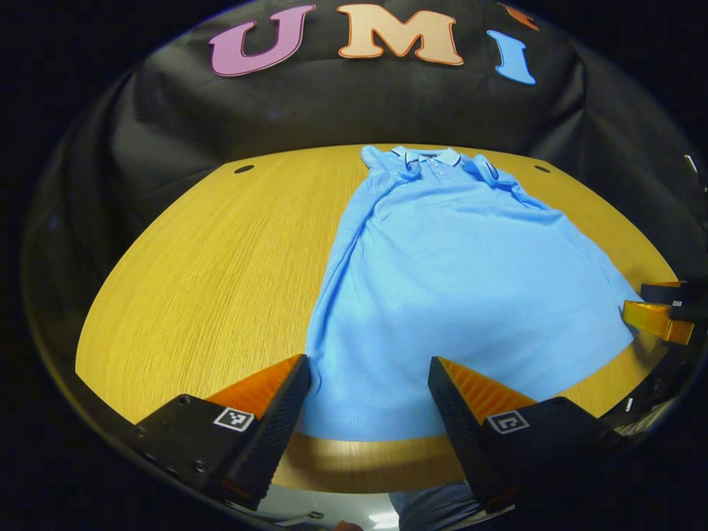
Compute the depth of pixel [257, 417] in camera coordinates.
Around 7.4 centimetres.
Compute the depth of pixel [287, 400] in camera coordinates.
Around 9.9 centimetres.
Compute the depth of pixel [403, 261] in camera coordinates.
Around 21.6 centimetres.
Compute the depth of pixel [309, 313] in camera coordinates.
Around 18.2 centimetres.
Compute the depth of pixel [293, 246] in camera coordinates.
Around 24.6 centimetres.
